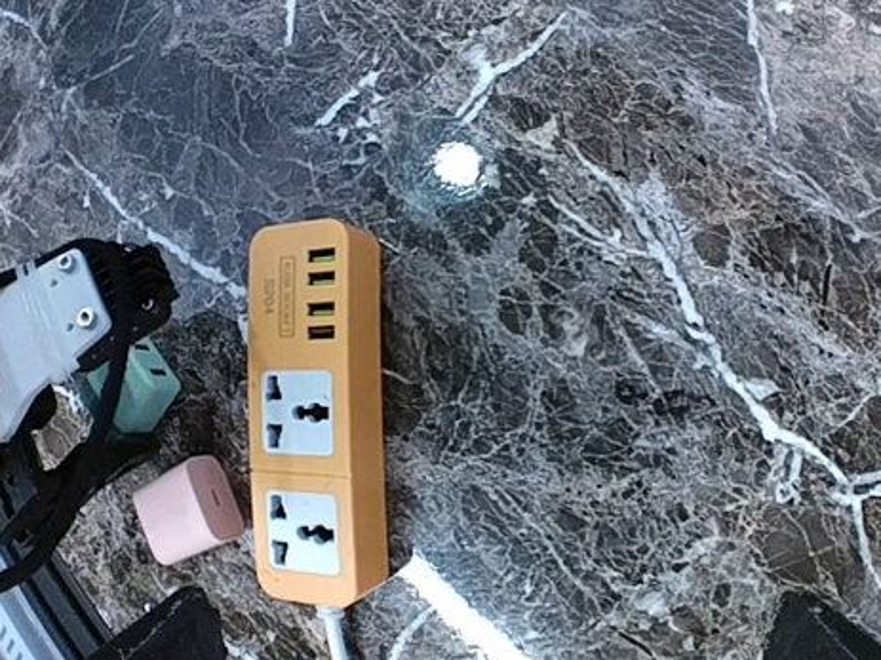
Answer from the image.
Prompt: Would pushing the green plug toward the orange power strip send it rightward in this image?
(1) no (2) yes
Response: 2

Prompt: Scanning the photo from top to bottom, do you reach the green plug before the orange power strip?
(1) no (2) yes
Response: 1

Prompt: If a detector's box for the orange power strip landed squarely on the green plug, is the box displaced to the left or right of where it belongs?
(1) left (2) right
Response: 1

